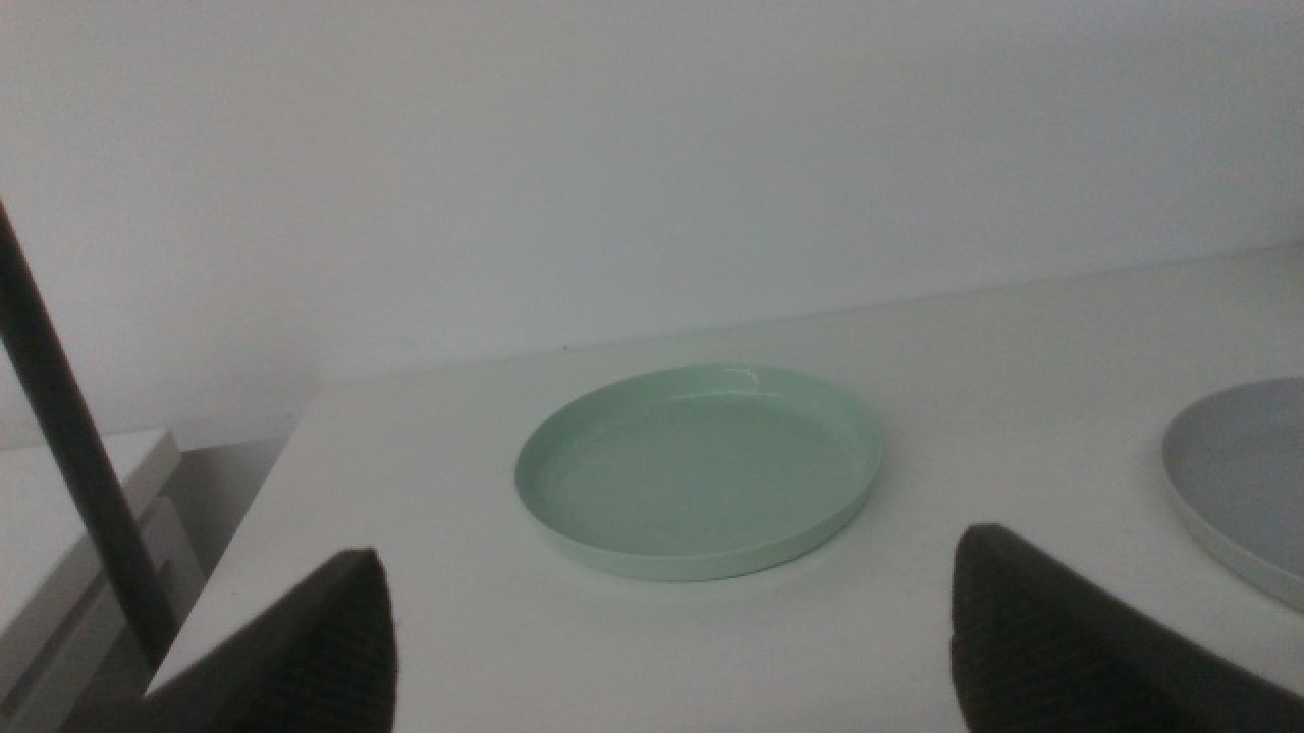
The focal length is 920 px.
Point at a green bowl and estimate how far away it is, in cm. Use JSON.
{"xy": [703, 471], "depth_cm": 46.6}
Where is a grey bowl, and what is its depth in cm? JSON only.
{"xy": [1241, 479], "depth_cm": 40.0}
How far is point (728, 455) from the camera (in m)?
0.48
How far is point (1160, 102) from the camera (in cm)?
58.1
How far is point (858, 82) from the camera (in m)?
0.56
